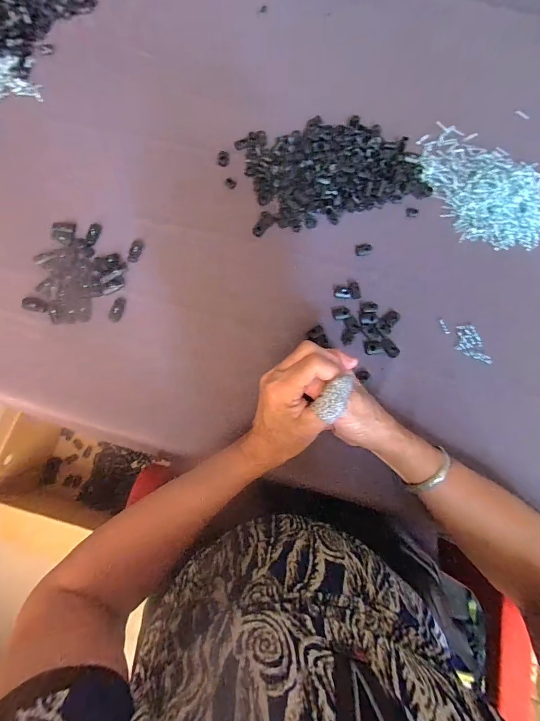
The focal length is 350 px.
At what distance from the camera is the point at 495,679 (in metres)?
0.36

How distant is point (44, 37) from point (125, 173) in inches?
11.07

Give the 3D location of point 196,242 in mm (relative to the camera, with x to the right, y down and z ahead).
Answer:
(-96, -154, 459)

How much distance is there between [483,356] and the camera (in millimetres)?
442

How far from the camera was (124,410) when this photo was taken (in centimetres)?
40.5

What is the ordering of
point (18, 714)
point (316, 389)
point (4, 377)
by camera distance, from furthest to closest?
point (4, 377) > point (316, 389) > point (18, 714)

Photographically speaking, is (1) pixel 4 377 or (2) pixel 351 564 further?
(1) pixel 4 377

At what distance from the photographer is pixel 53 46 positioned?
1.839 feet

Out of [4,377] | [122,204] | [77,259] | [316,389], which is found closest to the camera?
[316,389]

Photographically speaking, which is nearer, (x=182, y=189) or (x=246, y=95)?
(x=182, y=189)

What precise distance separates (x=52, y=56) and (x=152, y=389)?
57.9cm

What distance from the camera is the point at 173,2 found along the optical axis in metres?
0.62

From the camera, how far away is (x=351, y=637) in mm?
275

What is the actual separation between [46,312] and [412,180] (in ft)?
1.72

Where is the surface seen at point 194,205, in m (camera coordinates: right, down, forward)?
(-0.105, -0.214, 0.485)

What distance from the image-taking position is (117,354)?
0.42 meters

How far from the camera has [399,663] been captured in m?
0.26

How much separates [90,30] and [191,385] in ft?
2.09

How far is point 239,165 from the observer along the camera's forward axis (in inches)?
20.10

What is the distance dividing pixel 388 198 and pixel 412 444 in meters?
0.35

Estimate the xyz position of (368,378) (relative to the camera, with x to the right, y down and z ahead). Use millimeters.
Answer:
(115, 22, 415)

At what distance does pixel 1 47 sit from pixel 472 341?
813 mm
